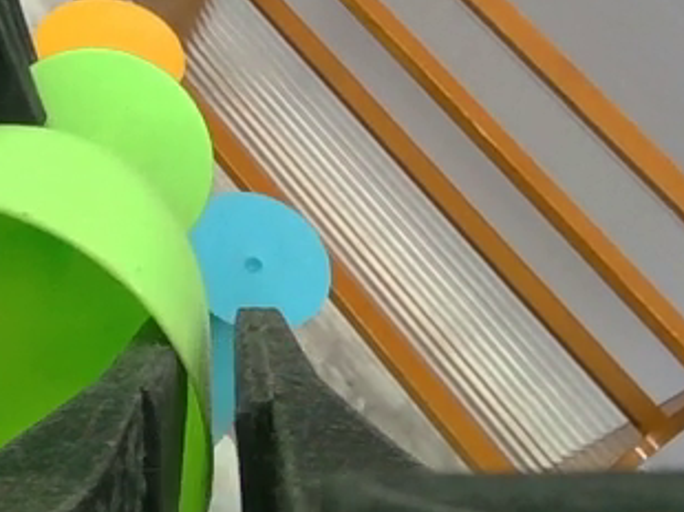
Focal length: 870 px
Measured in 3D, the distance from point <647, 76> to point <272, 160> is 27.0 cm.
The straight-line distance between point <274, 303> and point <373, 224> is 22.6 cm.
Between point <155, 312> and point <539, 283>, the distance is 51.4 cm.
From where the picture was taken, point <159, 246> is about 14.5 cm away.
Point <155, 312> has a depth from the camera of 12.4 cm.
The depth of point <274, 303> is 39.8 cm.
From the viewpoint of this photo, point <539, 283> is 61.3 cm away.
